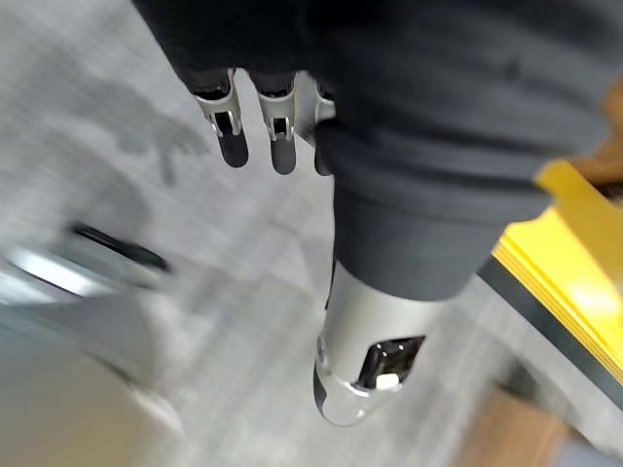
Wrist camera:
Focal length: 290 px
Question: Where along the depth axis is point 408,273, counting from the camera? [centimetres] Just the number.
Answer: 7.4

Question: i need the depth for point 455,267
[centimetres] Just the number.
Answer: 7.3

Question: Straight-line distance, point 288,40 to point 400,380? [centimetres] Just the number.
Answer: 10.8

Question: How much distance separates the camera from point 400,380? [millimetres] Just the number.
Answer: 106

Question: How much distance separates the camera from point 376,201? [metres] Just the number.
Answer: 0.066

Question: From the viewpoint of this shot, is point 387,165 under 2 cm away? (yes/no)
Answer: No.

